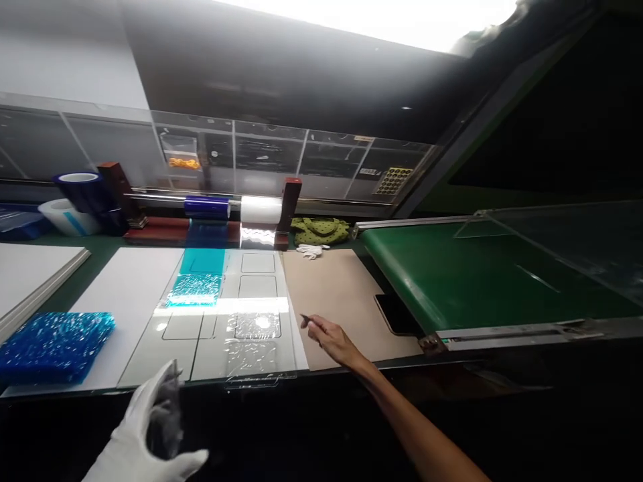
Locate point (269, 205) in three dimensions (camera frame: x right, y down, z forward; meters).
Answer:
(-0.170, -0.154, 0.657)

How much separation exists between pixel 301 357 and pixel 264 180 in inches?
30.63

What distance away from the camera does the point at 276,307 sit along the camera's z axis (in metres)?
0.58

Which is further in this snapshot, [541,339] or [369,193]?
[369,193]

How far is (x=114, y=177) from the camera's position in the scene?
485 mm

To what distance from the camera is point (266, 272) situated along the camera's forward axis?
0.68m

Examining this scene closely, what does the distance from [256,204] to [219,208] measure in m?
0.12

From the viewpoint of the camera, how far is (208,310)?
508 mm

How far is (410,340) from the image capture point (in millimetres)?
619

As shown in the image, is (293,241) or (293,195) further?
(293,241)

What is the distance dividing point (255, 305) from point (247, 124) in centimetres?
68.9

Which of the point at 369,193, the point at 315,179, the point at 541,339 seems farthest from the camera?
the point at 369,193

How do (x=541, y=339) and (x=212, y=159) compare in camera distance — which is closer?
(x=541, y=339)

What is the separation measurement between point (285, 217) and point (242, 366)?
545mm

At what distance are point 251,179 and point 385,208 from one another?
58.2cm

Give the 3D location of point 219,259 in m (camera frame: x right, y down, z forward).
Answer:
(-0.329, 0.079, 0.626)

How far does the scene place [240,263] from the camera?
0.68 m

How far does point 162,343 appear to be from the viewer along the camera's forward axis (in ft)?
1.37

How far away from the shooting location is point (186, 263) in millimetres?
596

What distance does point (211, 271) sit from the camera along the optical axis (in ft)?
1.99

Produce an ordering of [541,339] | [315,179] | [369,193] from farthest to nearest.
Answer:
[369,193] → [315,179] → [541,339]

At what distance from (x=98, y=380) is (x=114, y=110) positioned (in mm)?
831

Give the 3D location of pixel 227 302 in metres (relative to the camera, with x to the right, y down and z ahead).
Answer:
(-0.262, 0.228, 0.543)
